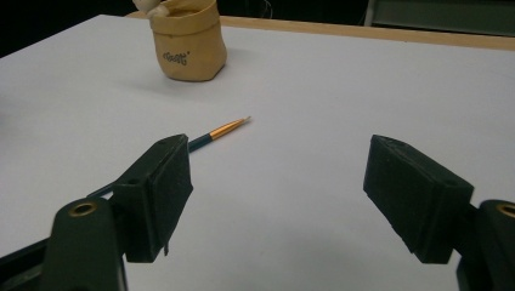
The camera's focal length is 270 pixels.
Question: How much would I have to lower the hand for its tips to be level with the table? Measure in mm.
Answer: The drop is 75 millimeters.

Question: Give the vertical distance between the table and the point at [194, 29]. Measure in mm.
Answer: It's 62 millimeters up.

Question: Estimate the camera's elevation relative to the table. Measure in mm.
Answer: The camera is at 159 millimeters.

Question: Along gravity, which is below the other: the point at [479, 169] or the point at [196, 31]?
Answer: The point at [479, 169] is lower.

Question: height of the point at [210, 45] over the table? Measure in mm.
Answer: Its height is 40 millimeters.

